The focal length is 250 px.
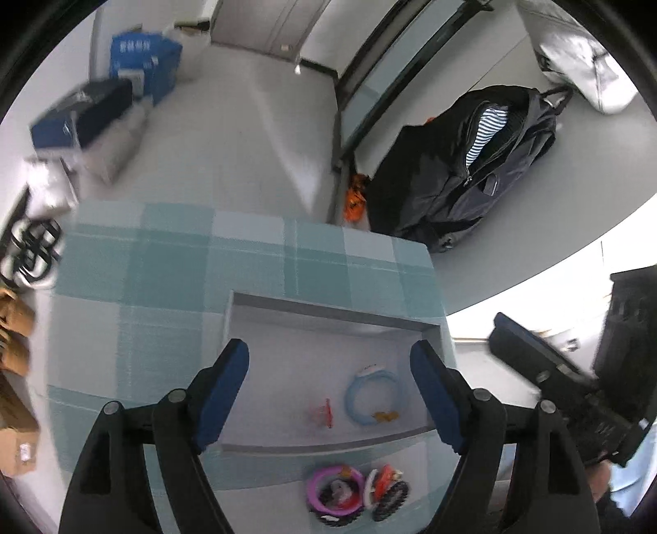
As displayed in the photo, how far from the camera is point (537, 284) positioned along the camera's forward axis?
1.207 feet

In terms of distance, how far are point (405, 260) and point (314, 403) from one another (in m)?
0.213

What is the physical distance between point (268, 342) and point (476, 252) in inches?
17.80

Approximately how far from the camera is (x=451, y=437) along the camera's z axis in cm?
6.3

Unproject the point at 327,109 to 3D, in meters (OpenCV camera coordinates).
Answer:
(-0.001, -1.062, 1.314)

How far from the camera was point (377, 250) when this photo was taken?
30.1cm

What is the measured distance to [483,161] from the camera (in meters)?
0.335

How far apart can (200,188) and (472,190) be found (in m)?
0.756

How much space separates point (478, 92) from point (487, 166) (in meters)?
0.158

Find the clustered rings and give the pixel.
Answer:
(357, 491)

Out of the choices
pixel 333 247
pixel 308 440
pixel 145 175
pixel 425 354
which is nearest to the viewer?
pixel 425 354

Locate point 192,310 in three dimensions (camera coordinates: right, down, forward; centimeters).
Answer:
(-10.7, 2.4, 17.9)

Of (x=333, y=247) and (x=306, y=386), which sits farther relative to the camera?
(x=333, y=247)

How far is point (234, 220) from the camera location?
8.97 inches

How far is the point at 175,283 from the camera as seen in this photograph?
0.180 metres

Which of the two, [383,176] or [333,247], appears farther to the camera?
[383,176]

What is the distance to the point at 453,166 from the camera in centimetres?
33.1

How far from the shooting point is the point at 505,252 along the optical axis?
15.41 inches
